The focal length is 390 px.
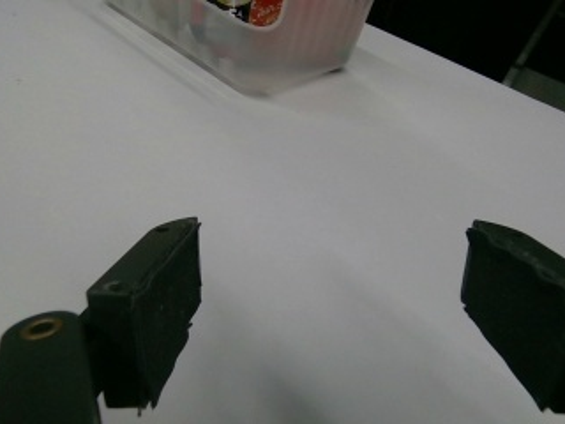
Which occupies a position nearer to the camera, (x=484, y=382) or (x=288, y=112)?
(x=484, y=382)

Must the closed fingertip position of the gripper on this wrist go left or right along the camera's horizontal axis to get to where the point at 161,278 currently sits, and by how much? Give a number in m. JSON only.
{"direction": "left", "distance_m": 0.036}

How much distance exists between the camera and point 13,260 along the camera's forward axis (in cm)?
15.7

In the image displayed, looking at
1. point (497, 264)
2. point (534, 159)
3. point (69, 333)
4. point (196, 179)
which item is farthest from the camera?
point (534, 159)

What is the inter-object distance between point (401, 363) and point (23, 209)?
0.580 ft

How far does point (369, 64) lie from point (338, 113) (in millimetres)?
117

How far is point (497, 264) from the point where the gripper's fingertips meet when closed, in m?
0.046

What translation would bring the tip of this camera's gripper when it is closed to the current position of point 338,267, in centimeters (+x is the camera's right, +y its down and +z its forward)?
(1.4, 2.0, 7.0)

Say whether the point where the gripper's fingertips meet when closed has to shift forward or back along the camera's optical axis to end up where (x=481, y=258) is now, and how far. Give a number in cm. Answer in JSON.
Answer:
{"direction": "back", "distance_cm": 2.3}

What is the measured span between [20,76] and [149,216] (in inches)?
5.98

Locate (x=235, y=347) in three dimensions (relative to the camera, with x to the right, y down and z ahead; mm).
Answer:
(-18, 51, 146)

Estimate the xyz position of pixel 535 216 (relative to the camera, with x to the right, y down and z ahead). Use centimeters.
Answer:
(16.2, 0.3, 23.9)

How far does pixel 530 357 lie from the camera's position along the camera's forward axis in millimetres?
74

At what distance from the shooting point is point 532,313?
2.89 inches

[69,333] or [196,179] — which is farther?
[196,179]

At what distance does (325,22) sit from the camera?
27.9 centimetres

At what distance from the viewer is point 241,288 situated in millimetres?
165

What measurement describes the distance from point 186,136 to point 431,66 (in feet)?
0.966

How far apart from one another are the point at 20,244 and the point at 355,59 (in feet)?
1.062

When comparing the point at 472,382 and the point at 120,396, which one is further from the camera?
the point at 472,382

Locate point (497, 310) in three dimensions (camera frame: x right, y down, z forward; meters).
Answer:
(0.048, 0.022, 0.084)

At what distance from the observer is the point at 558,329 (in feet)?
0.220

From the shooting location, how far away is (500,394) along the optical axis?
0.487 feet

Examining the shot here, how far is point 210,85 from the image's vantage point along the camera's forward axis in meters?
0.284

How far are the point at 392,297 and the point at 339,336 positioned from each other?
34mm

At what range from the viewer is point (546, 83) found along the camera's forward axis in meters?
1.404

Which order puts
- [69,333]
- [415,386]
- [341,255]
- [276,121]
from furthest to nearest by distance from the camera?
[276,121], [341,255], [415,386], [69,333]
